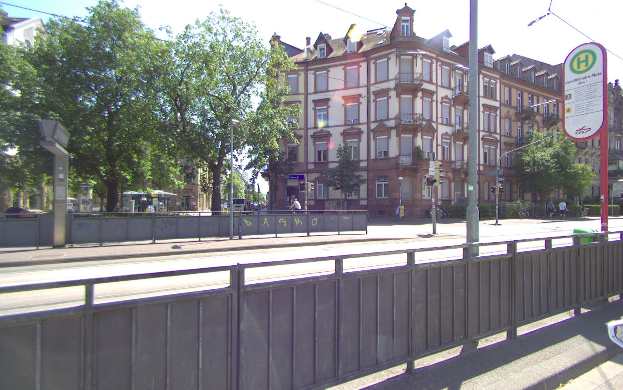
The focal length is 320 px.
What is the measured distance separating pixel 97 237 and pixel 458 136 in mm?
32003

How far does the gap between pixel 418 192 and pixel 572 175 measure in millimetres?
16477

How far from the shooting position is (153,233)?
34.0ft

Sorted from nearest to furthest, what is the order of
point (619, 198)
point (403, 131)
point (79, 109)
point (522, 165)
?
point (79, 109) < point (403, 131) < point (522, 165) < point (619, 198)

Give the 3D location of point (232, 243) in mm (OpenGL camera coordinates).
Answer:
(-2481, -1356, -9700)

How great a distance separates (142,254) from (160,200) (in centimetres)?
3981

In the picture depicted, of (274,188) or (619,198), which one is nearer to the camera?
(274,188)

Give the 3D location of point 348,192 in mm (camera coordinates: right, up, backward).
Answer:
(3616, 511, -33381)

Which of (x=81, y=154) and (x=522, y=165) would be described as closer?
(x=81, y=154)

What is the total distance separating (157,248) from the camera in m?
8.66

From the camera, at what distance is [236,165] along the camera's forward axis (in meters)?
19.4

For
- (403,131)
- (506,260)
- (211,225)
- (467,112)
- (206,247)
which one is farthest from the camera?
(403,131)

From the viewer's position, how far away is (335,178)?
1304 inches

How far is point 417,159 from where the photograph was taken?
3020 centimetres

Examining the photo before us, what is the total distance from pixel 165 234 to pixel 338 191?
23864 mm

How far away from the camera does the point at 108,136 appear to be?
17.4 meters

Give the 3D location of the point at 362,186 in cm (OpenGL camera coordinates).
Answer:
(494, 104, -3211)

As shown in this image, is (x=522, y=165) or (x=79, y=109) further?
(x=522, y=165)

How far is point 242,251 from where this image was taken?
9.36 metres

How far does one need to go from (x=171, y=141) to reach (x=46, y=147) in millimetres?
9028

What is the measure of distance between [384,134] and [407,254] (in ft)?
77.1

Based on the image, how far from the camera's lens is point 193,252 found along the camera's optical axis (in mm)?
8915

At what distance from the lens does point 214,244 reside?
31.3 feet
